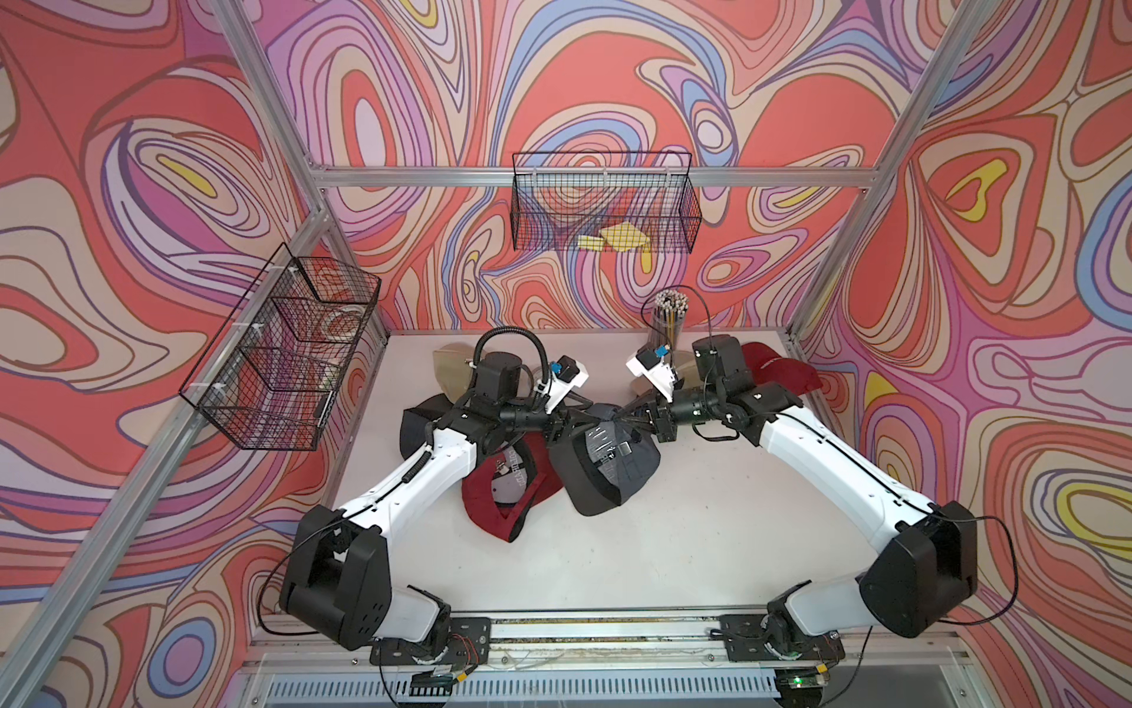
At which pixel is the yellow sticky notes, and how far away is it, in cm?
(622, 236), 92.5 cm
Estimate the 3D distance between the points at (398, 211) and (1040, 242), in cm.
113.9
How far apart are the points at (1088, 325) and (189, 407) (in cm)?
120.4
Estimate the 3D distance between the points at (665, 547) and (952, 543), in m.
0.503
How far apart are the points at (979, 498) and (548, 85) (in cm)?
103.2
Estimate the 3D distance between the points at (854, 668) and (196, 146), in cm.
131.6
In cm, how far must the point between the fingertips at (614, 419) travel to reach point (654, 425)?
7.0
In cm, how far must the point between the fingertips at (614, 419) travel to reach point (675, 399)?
11.4
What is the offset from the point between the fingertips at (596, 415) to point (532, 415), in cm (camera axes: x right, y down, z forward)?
-10.8, -0.7, -7.0
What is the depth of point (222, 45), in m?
0.711
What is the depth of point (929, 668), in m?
0.745
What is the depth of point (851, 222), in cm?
99.1
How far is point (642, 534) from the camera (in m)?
0.880
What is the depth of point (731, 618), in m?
0.770
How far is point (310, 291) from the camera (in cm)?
88.2
